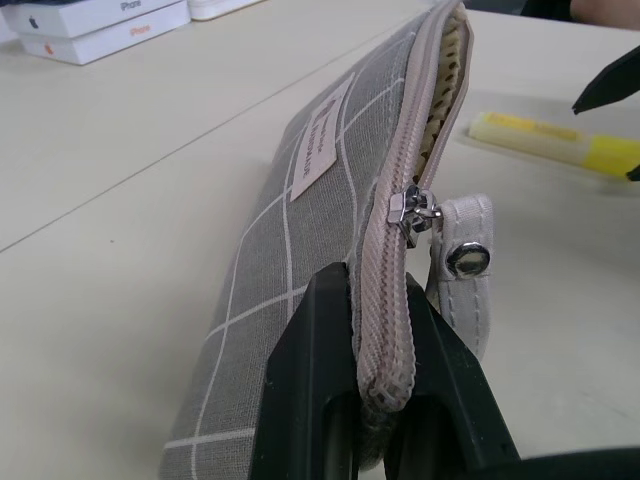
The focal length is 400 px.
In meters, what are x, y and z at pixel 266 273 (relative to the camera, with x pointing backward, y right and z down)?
(-0.132, -0.018, 0.011)

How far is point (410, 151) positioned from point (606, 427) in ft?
0.412

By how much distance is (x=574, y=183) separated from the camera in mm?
244

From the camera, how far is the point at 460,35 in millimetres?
117

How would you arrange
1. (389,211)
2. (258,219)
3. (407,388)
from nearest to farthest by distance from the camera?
1. (407,388)
2. (389,211)
3. (258,219)

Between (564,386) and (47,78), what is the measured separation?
516 millimetres

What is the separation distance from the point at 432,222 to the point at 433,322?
0.018 m

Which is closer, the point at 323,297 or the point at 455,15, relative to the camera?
the point at 323,297

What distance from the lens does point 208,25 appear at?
53.5cm

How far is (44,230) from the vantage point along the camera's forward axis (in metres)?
0.231

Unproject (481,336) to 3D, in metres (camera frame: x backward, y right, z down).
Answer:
(-0.082, 0.033, 0.020)

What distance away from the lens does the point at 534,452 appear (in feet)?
0.428

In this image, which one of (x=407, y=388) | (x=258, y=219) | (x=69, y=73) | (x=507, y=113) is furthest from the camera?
(x=69, y=73)

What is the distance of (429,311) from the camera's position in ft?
0.246

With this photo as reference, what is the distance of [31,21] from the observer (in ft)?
1.400

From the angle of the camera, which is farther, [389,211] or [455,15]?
[455,15]

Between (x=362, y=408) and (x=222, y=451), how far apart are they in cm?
5.9

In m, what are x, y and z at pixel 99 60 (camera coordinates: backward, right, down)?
(-0.452, -0.255, -0.207)

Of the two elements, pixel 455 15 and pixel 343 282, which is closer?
pixel 343 282

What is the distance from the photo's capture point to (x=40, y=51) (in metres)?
0.456

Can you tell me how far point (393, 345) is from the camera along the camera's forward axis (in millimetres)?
61

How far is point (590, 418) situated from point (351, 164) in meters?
0.122
